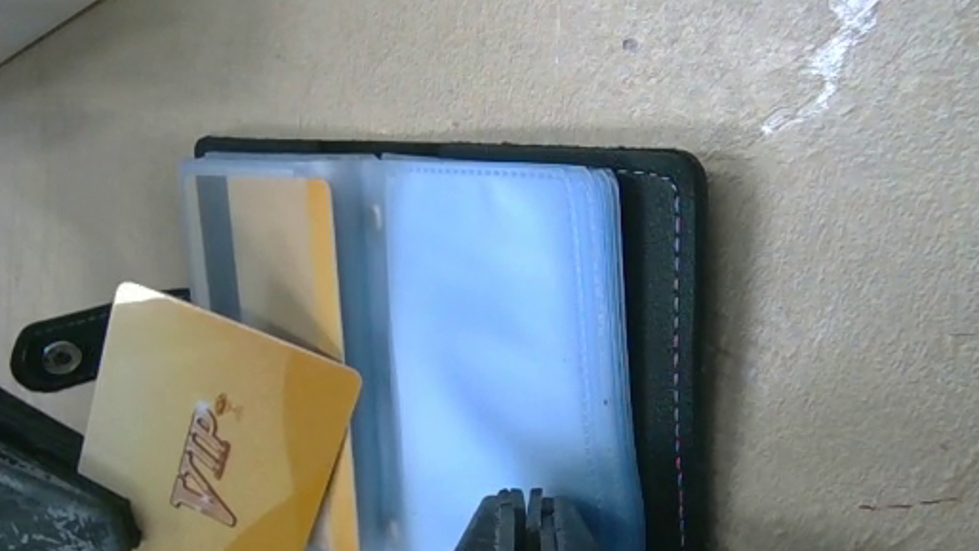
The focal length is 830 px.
- Pretend the robot grabs the orange-yellow credit card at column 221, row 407 and brings it to the black card holder at column 659, row 174. Does the gripper carry it left or right in the frame?
- Right
- The black card holder at column 659, row 174 stays where it is. Does the orange-yellow credit card need to move up or down in the image to get there?
- Up
- Moving the black card holder at column 659, row 174 so it sits at the orange-yellow credit card: farther from the camera, or closer to the camera?
- Farther
